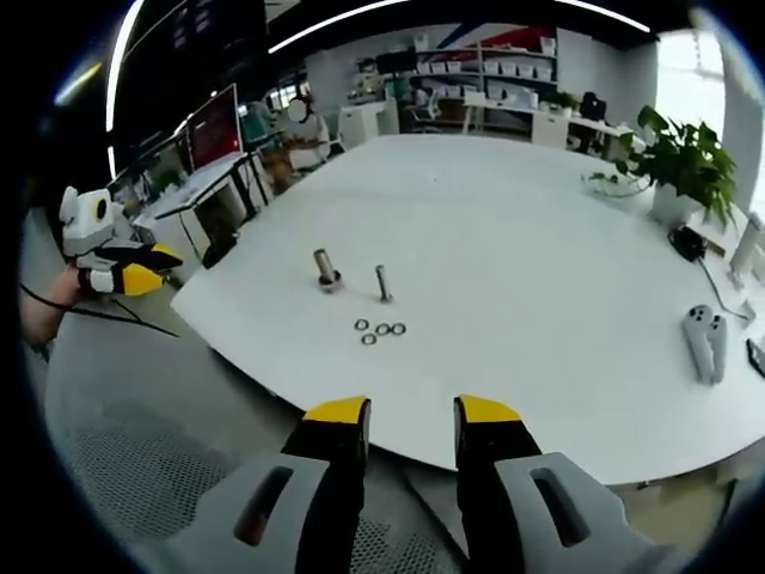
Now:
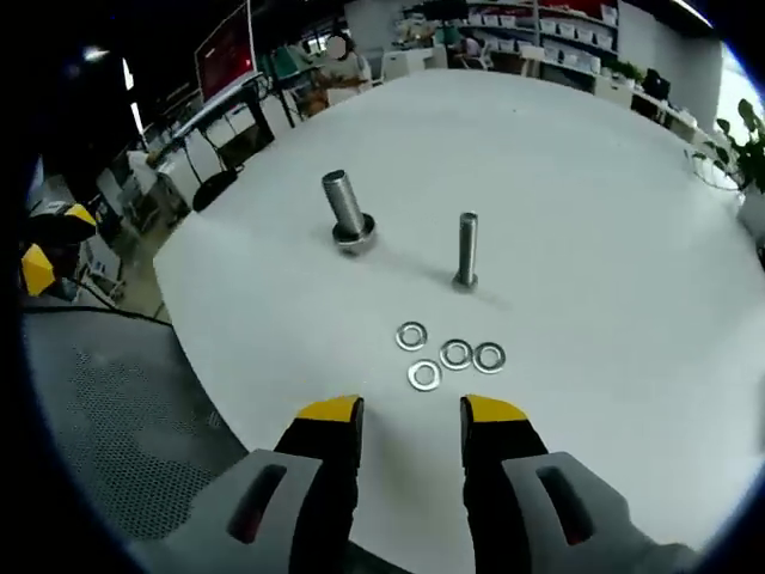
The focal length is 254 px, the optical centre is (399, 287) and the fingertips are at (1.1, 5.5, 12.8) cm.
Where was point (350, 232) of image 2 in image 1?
[328, 280]
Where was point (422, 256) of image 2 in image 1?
[367, 289]
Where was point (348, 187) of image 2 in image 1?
[326, 257]
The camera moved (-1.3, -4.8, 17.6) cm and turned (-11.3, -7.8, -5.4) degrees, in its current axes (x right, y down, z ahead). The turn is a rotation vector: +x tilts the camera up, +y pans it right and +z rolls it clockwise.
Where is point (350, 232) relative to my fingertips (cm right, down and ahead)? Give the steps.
Same point in image 1: (328, 280)
Lens distortion: too large to triangulate
Estimated depth ≈ 18.8 cm
Right of the camera ≈ -3.8 cm
Down from the camera ≈ -4.2 cm
From the fingertips = (right, down, depth) - fingertips = (-3.8, -4.2, 18.8) - (1.1, 5.5, 12.8) = (-4.9, -9.7, 6.0) cm
Would the fingertips close on that exact spot? no
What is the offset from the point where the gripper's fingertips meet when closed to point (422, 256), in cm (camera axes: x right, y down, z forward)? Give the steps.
Same point in image 1: (367, 289)
Lens distortion: too large to triangulate
Estimated depth ≈ 18.9 cm
Right of the camera = (x - centre x) · depth / focal length = (422 - 399) · 18.9 / 254 = 1.7 cm
Down from the camera = (y - centre y) · depth / focal length = (256 - 287) · 18.9 / 254 = -2.3 cm
From the fingertips = (right, down, depth) - fingertips = (1.7, -2.3, 18.9) - (1.1, 5.5, 12.8) = (0.6, -7.8, 6.1) cm
Would the fingertips close on that exact spot? no
